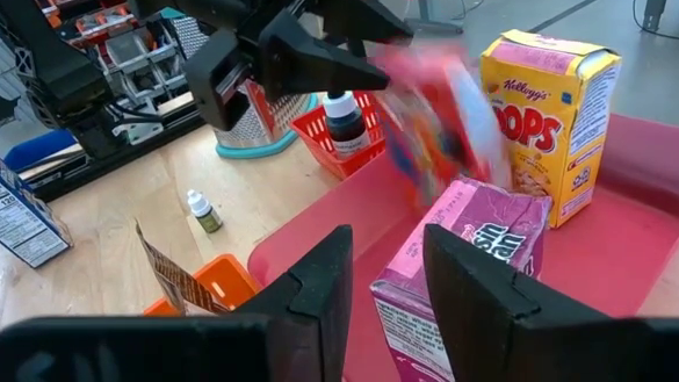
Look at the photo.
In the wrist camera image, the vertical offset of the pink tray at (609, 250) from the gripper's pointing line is 8.5 centimetres down.
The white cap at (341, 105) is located 22.4 centimetres from the end effector's fingertips.
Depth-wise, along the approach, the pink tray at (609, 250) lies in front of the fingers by 12.9 centimetres.
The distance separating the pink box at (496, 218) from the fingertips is 6.4 centimetres.
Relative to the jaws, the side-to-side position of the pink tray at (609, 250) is 17.0 centimetres right.
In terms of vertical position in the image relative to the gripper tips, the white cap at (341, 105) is further up.
